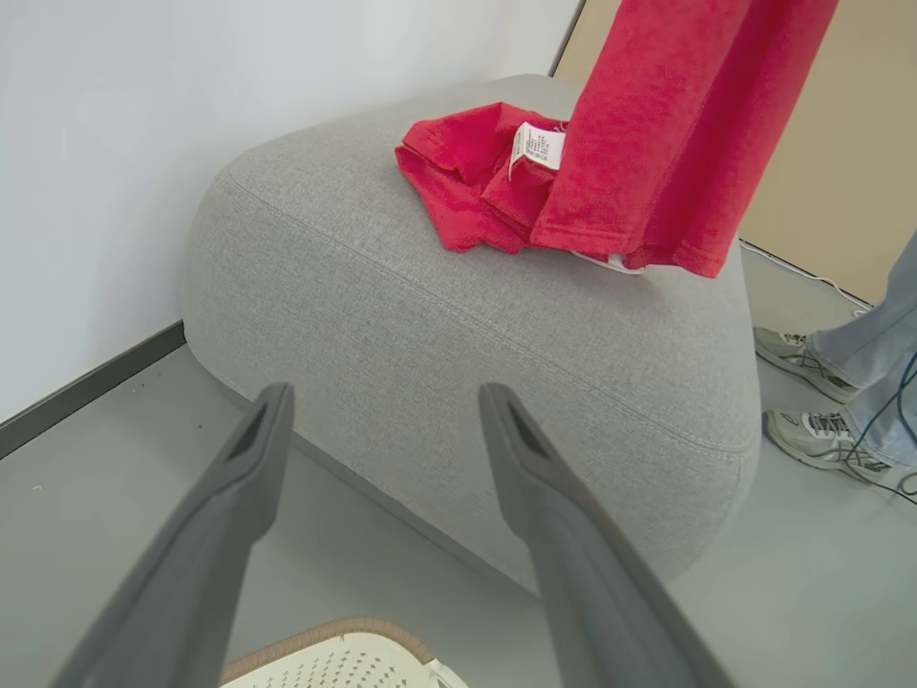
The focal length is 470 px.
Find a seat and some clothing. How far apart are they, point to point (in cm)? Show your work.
Seat: pixel (455, 335), depth ≈ 35.0 cm
Clothing: pixel (646, 143), depth ≈ 30.0 cm
Gap across the image ≈ 17.2 cm
Depth gap = 35.0 - 30.0 = 5.0 cm
Total distance = sqrt(gap across the image^2 + depth gap^2) = sqrt(17.2^2 + 5.0^2) = 17.9 cm
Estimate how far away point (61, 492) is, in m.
0.48
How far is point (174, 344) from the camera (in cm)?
65.3
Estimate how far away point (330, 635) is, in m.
0.32
